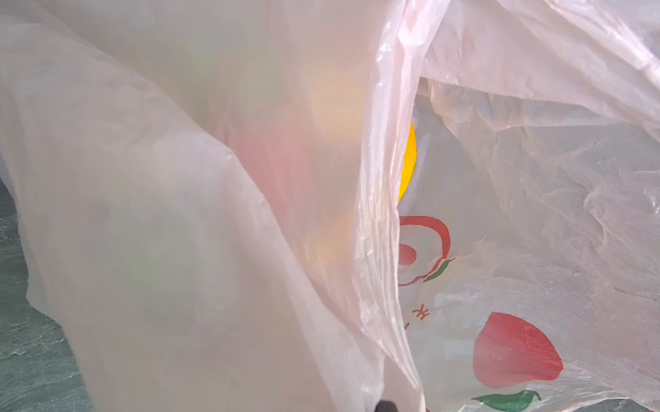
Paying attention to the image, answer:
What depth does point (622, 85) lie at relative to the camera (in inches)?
4.26

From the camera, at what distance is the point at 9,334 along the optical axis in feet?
0.791

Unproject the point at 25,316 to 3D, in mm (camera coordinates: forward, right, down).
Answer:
(245, -172, 59)

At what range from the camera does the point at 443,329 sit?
27.1 cm

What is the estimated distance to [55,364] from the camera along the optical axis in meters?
0.245

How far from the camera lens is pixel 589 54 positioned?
0.108 meters

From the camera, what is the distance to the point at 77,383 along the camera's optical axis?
246 millimetres

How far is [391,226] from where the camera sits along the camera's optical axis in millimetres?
106

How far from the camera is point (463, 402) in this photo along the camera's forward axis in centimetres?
23.6

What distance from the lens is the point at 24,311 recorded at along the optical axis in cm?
24.5
